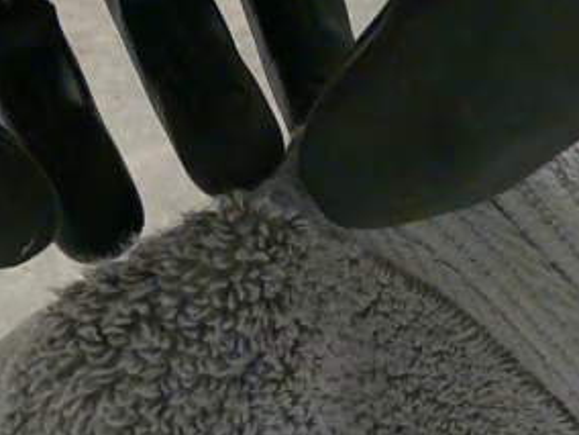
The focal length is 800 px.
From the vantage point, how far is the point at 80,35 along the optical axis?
0.570 m

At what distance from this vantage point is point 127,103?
0.584 metres

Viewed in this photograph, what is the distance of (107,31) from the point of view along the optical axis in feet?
1.874

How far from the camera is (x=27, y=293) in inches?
23.75
